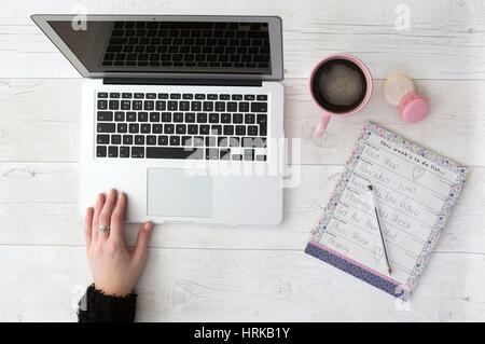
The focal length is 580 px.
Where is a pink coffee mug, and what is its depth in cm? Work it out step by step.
Location: (338, 108)
Edge pixels: (317, 136), (355, 57)
Size in the image = √((355 - 317)² + (136 - 57)²) = 88 px
Physical size ≈ 12.7 cm
Depth = focal length × physical size / size in the image = 580 × 12.7 / 88 = 83.7 cm
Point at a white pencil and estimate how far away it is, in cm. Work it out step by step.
Location: (380, 226)
Edge pixels: (370, 184), (390, 274)
Size in the image = √((390 - 370)² + (274 - 184)²) = 92 px
Physical size ≈ 14.2 cm
Depth = focal length × physical size / size in the image = 580 × 14.2 / 92 = 89.5 cm
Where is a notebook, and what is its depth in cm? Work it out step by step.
Location: (398, 206)
Edge pixels: (355, 275), (417, 146)
Size in the image = √((417 - 355)² + (275 - 146)²) = 143 px
Physical size ≈ 22.3 cm
Depth = focal length × physical size / size in the image = 580 × 22.3 / 143 = 90.4 cm
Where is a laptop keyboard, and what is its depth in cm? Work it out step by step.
Location: (182, 126)
Edge pixels: (96, 124), (266, 126)
Size in the image = √((266 - 96)² + (126 - 124)²) = 170 px
Physical size ≈ 26.0 cm
Depth = focal length × physical size / size in the image = 580 × 26.0 / 170 = 88.7 cm
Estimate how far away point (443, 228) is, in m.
0.904
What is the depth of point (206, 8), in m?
0.919
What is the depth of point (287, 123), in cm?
91.1
